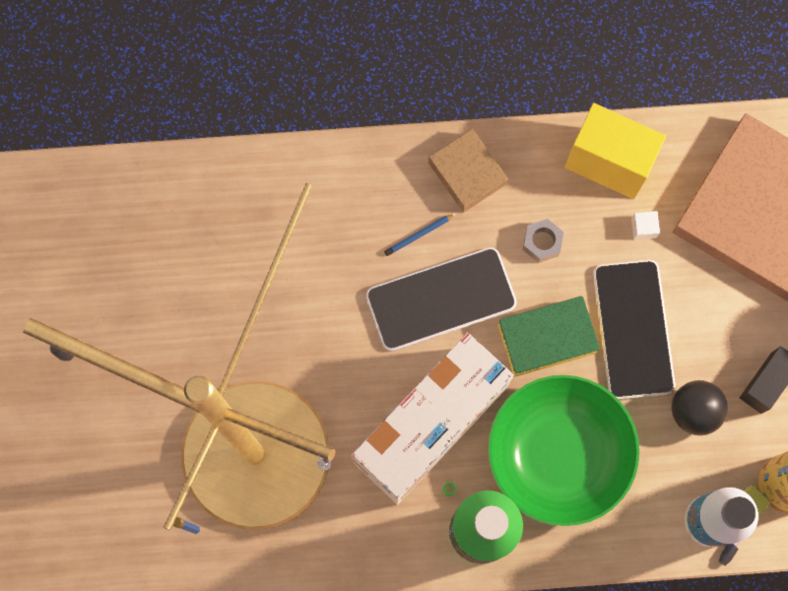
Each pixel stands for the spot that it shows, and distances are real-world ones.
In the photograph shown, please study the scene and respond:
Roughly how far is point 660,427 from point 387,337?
298 mm

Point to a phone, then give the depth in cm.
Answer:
(633, 329), 159.7 cm

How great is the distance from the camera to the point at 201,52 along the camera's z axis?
2606mm

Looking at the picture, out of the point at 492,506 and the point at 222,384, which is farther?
the point at 492,506

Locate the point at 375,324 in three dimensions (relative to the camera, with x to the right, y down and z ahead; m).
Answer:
(-0.019, 0.030, 1.599)

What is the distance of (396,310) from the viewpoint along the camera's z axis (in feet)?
5.250

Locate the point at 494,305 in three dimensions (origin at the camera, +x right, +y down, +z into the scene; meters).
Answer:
(0.106, 0.011, 1.602)

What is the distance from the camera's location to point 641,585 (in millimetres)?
2431

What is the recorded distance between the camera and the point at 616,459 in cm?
156.3

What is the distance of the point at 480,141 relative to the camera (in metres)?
1.621

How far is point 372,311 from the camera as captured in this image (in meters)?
1.600

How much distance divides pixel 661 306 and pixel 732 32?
3.782 ft

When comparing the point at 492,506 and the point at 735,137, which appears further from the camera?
the point at 735,137

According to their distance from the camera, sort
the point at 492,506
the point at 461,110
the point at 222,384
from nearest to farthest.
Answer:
the point at 222,384 → the point at 492,506 → the point at 461,110

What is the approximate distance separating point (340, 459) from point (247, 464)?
0.095m

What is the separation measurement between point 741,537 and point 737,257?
0.986 ft

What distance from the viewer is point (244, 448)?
1.412 meters

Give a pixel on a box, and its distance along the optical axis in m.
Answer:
(468, 170), 1.614 m

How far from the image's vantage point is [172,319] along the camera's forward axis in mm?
1606
